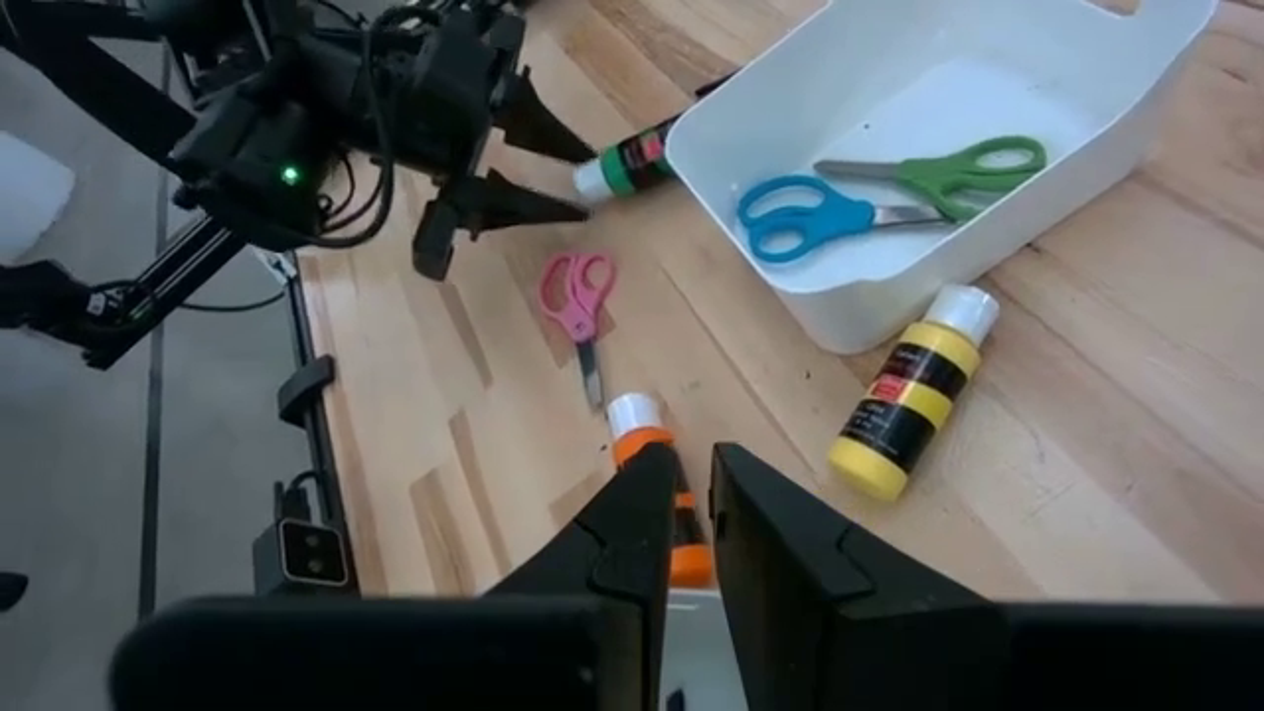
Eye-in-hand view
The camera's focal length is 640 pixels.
### Is the paint bottle @ column 897, row 421 most distant from the right or left edge of the photo? Answer in JSON.
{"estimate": "left"}

### Does the paint bottle @ column 897, row 421 come before or after the image centre in a left-to-right scan? Answer in JSON.
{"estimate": "after"}

### Swinging the camera to the right, is the cap @ column 962, row 309 lost from view earlier or later than the middle of the current shot? Answer in JSON.
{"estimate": "later"}

